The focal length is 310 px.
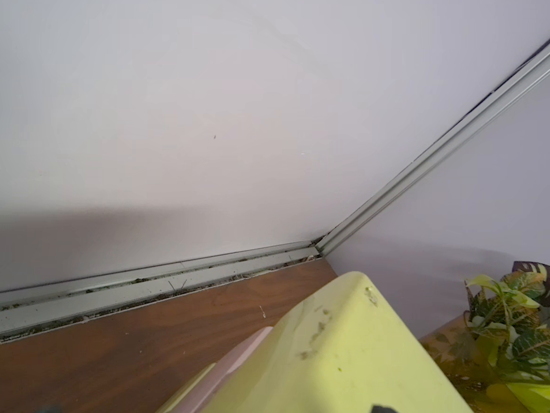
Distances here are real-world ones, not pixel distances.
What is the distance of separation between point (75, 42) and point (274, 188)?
0.979 feet

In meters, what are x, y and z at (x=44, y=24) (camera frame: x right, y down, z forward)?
(-0.107, -0.079, 0.134)

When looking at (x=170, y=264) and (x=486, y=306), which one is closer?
(x=170, y=264)

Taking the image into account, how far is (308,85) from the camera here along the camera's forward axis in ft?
0.976

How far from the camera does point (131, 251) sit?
0.336 meters

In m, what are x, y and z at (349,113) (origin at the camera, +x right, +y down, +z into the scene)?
(0.076, -0.094, 0.384)

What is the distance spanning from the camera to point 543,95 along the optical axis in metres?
0.618

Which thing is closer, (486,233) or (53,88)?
(53,88)

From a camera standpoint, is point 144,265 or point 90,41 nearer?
point 90,41

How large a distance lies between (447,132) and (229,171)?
495 mm

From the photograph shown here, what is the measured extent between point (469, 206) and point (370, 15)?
0.491 meters

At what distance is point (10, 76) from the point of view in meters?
0.138

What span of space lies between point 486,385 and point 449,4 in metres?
0.456

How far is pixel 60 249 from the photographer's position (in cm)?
25.7

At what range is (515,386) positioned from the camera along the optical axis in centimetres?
47.7

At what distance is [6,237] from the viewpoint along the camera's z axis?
20.6 centimetres

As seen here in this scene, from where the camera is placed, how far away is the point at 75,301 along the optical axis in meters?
0.299

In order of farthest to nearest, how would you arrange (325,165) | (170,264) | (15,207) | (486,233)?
(486,233) > (325,165) > (170,264) > (15,207)

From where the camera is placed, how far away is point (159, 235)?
344 millimetres

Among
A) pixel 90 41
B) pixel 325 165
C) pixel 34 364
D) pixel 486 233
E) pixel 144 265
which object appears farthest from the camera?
pixel 486 233

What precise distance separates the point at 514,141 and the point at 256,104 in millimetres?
540

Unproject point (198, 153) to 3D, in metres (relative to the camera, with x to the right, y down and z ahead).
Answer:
(-0.069, -0.043, 0.275)

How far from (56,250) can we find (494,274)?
2.279 ft
